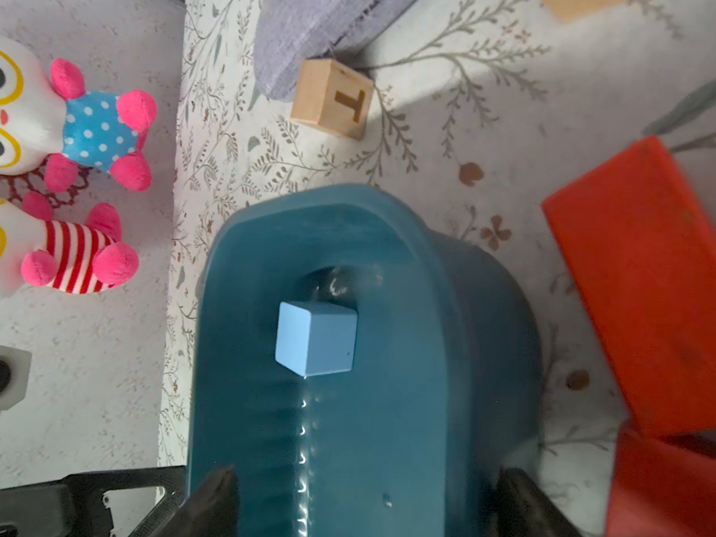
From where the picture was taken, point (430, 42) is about 7 inches away.
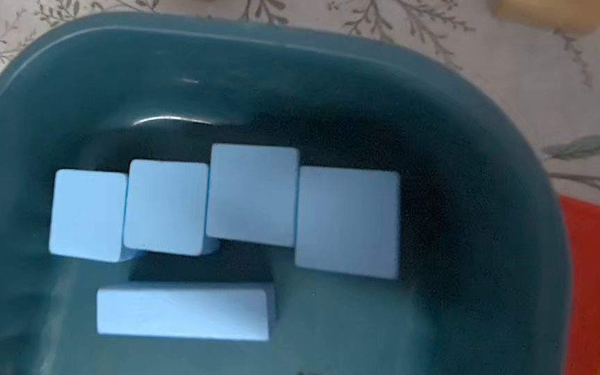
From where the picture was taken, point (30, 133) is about 6 inches away.
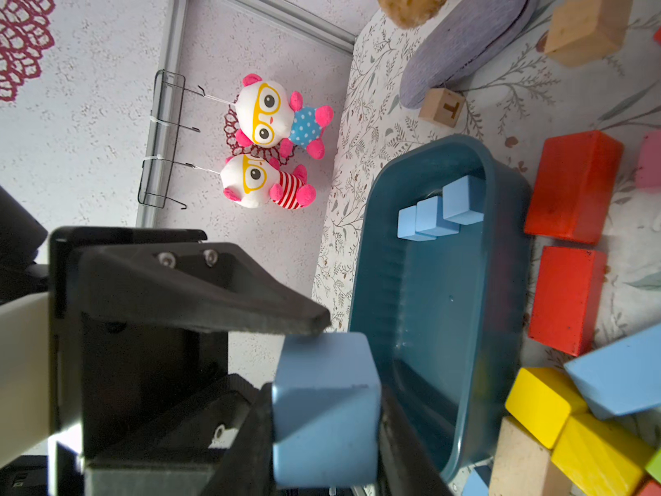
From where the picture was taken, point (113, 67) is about 21 inches away.
